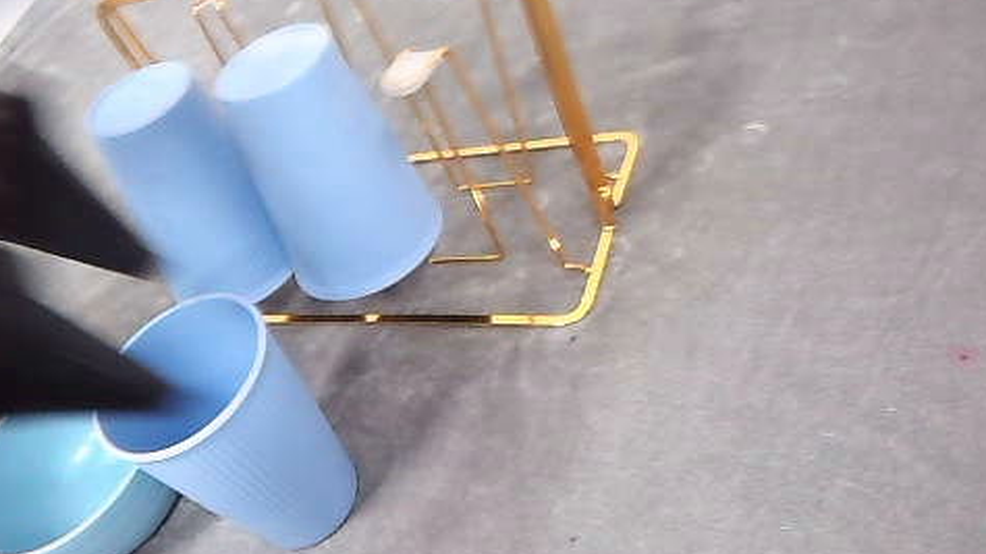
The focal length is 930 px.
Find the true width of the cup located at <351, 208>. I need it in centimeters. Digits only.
6.6

